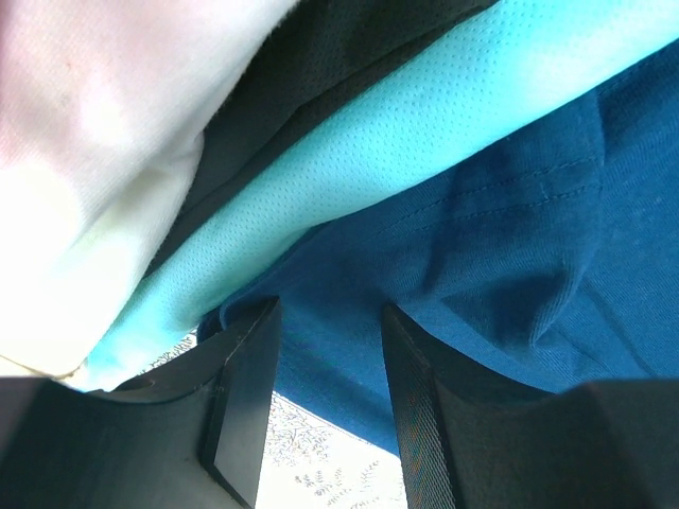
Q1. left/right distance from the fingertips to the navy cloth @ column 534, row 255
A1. Right: 6.0 cm.

